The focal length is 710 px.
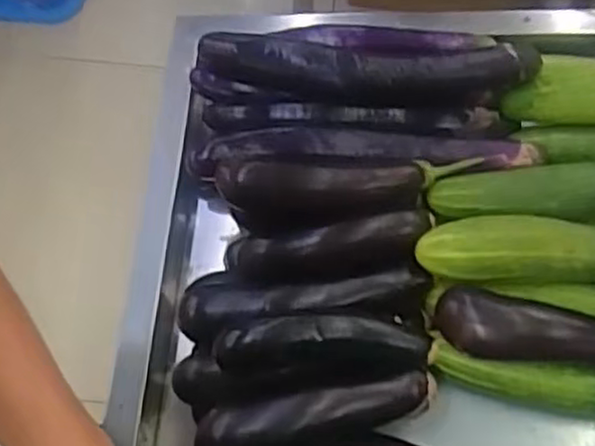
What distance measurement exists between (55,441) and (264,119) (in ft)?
1.41

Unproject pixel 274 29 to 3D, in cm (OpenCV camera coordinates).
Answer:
(-2.6, -22.8, 82.1)

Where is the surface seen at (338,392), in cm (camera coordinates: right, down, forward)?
(3.7, 14.8, 62.7)

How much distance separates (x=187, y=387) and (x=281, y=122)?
0.28 meters

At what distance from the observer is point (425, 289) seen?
70.2 cm

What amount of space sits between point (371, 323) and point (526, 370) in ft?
0.52

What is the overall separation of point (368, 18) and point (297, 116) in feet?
0.52

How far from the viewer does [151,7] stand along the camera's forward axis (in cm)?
171.5

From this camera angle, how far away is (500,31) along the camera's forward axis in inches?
31.23

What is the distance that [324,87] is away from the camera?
755mm

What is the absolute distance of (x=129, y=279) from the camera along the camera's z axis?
1857mm

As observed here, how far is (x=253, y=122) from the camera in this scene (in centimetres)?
75.6

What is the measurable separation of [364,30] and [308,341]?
0.36m

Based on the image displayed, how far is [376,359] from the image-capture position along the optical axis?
2.095ft

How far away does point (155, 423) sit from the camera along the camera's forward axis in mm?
752

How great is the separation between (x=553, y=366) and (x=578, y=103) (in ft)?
0.90

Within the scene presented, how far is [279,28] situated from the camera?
823mm

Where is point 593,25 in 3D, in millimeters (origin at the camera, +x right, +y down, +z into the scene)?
(338, -225, 780)
